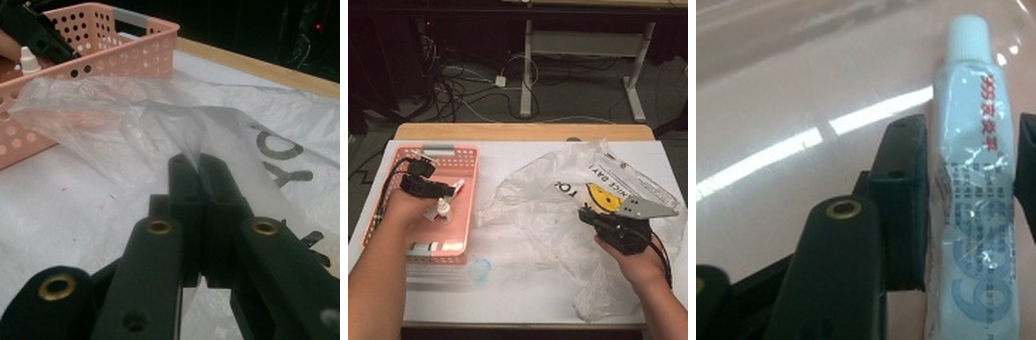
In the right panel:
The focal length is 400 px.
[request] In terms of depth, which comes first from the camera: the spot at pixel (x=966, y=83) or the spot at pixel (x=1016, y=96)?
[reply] the spot at pixel (x=966, y=83)
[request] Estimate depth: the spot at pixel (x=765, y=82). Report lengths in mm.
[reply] 129 mm
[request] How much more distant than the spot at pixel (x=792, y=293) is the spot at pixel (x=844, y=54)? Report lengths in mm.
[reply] 72 mm
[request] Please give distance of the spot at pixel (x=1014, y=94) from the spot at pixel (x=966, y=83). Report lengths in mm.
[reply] 37 mm
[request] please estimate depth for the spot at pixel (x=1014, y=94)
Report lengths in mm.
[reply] 130 mm
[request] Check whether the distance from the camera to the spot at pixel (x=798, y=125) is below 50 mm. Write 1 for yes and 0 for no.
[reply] 0
